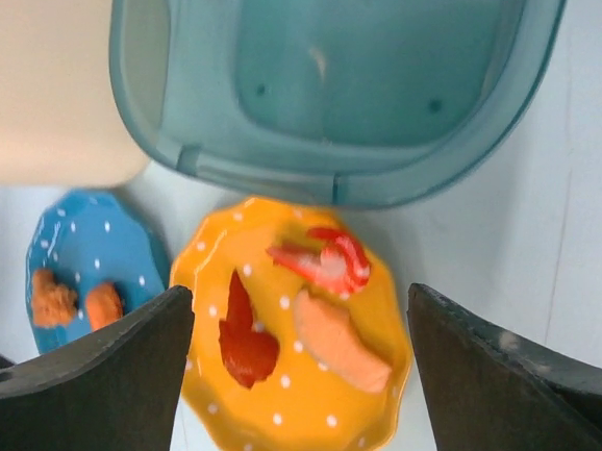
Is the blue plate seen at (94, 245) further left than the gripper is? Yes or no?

yes

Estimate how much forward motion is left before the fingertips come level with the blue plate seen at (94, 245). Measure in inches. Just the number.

7.1

